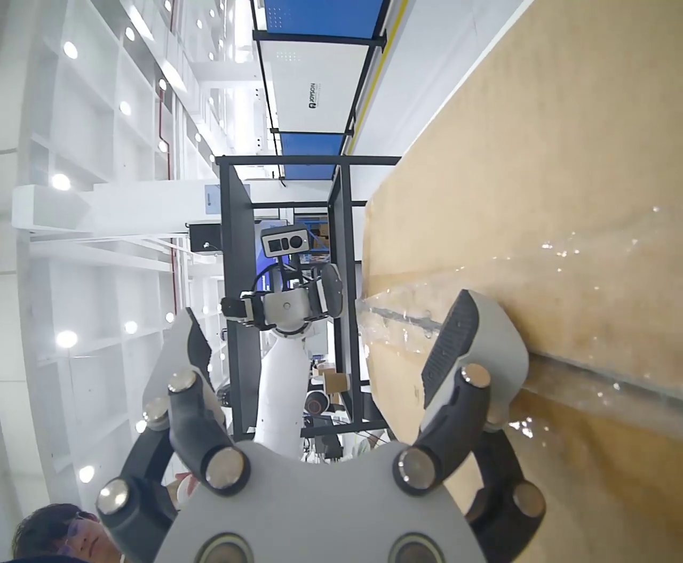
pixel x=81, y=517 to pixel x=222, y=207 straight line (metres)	0.89
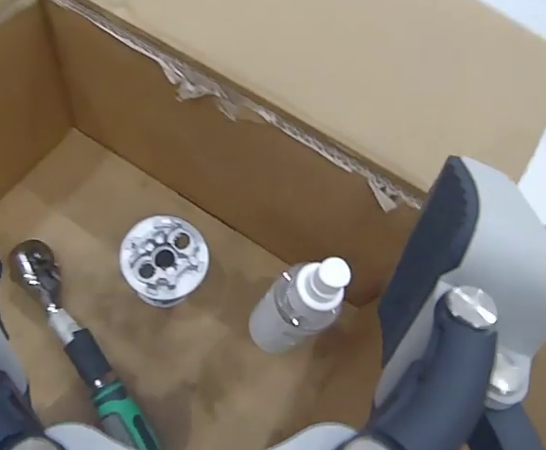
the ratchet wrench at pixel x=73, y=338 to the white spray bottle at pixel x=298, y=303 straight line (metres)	0.16
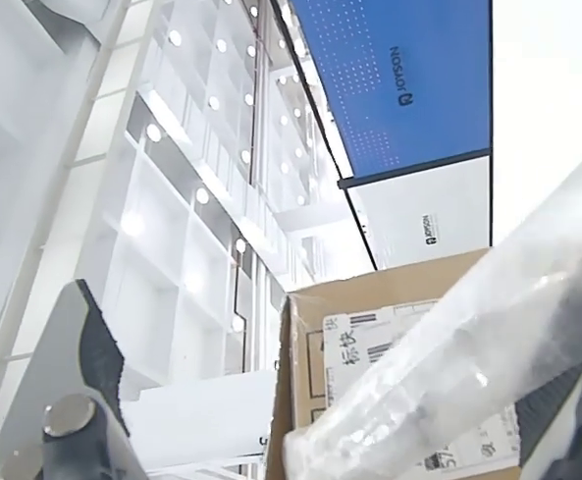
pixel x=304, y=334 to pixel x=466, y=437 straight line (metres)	0.09
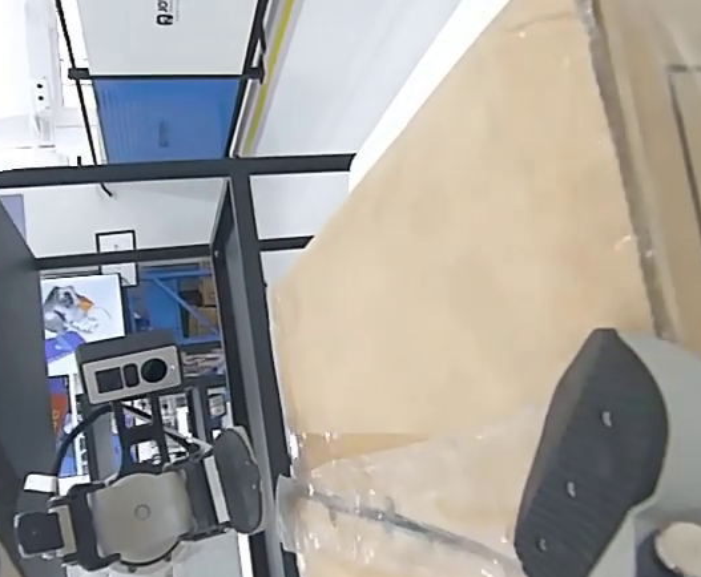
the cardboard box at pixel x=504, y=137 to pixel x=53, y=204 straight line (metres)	3.99
